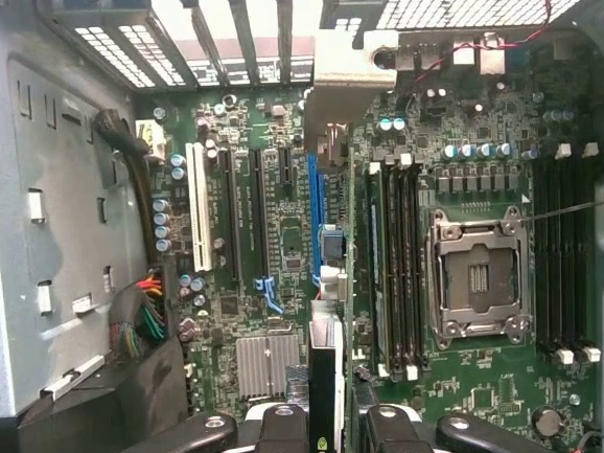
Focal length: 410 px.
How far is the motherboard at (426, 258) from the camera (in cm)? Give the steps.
Actual size ≈ 30.3 cm
Endpoints: (178, 279), (592, 245)
Size in pixels = √((592 - 178)² + (279 - 245)²) = 415 px
Depth = focal length · actual size / size in pixels = 410 · 30.3 / 415 = 29.9 cm
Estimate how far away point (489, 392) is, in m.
0.308
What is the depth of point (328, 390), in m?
0.123
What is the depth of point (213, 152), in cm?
27.7
